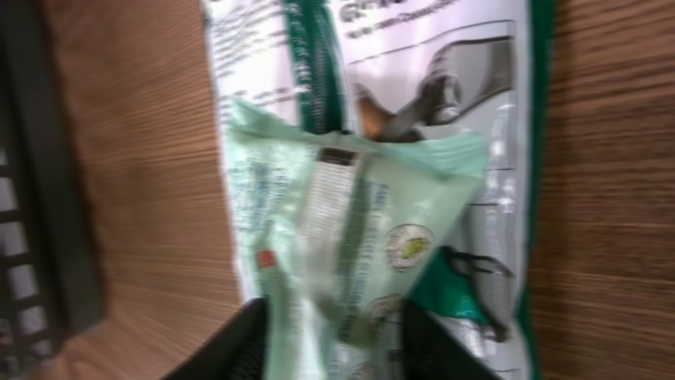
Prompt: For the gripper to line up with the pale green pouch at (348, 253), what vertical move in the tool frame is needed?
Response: 19mm up.

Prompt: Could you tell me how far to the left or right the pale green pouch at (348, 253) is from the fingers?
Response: It's 4mm to the right.

